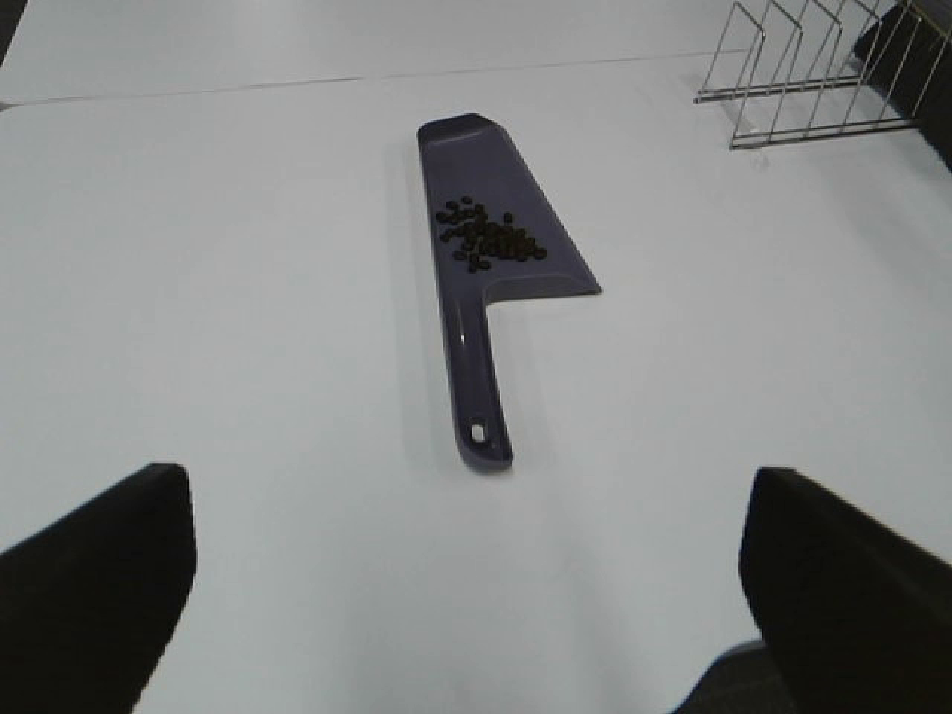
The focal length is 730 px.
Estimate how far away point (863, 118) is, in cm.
67.0
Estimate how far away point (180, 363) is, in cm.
45.6
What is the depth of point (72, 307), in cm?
48.6
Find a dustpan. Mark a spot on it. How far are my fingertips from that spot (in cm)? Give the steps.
Where the fingertips would meet: at (472, 517), depth: about 12.1 cm
Dustpan: at (478, 387), depth: about 44.2 cm
Ahead = object depth - fingertip depth = 44.2 - 12.1 = 32.1 cm
Right of the fingertips: about 0.3 cm
Down from the fingertips: about 0.6 cm
Straight-line distance = sqrt(ahead^2 + right^2 + down^2) = sqrt(32.1^2 + 0.3^2 + 0.6^2) = 32.1 cm
